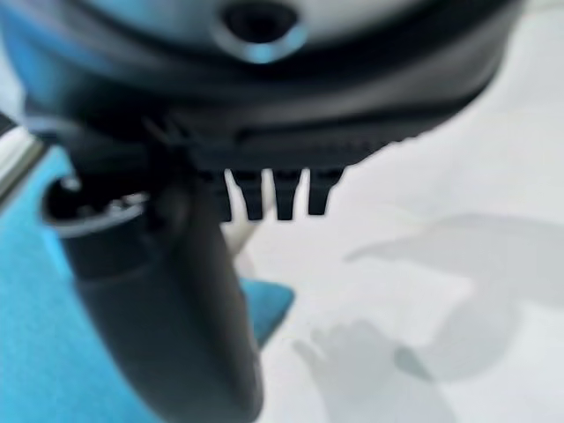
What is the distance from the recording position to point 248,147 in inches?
2.39

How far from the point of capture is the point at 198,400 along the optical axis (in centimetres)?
8.4

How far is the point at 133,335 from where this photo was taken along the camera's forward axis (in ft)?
0.220

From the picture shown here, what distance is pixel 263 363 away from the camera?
335 mm

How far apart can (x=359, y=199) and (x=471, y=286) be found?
6.62 inches

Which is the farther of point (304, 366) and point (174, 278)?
point (304, 366)

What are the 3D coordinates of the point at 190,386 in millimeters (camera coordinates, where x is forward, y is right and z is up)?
(80, -27, -50)

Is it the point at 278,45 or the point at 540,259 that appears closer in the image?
the point at 278,45

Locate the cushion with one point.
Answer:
[36,291]

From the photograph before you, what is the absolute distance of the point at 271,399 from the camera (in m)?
0.303

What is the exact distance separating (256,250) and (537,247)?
0.361 meters

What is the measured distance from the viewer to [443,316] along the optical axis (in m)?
0.234

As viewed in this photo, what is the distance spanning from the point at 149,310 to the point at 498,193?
1.011 ft

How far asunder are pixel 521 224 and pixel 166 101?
0.292m

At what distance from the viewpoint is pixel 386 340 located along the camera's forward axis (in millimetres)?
254

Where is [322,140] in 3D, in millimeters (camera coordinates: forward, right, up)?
(61, 10, 18)

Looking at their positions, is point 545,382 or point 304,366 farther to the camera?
point 304,366

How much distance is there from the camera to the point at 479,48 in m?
0.049
